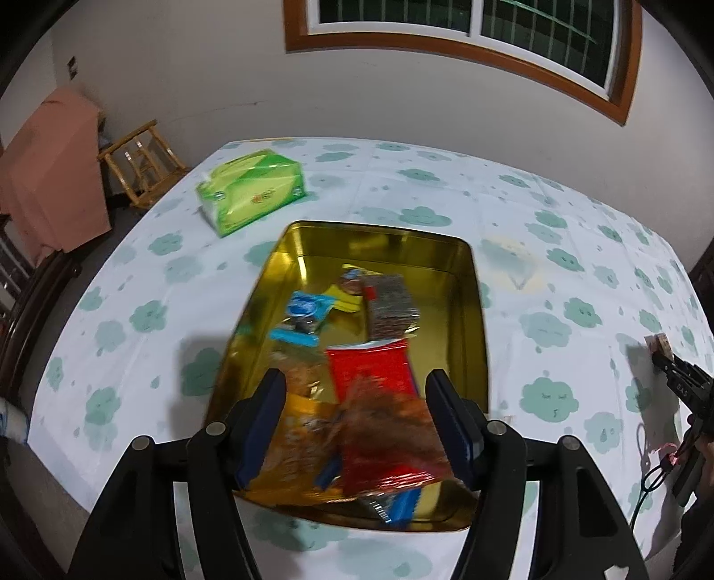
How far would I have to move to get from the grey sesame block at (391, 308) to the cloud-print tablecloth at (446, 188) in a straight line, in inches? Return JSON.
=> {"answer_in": 11.1}
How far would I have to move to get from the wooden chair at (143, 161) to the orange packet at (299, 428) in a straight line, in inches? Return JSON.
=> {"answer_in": 67.9}
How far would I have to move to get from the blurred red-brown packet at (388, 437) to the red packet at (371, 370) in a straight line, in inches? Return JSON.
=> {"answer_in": 2.2}
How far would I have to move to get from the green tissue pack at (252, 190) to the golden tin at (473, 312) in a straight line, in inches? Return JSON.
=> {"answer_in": 11.2}
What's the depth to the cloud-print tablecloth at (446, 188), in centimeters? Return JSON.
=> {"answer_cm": 38.3}
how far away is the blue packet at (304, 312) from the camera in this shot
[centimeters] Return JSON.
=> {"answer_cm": 21.7}
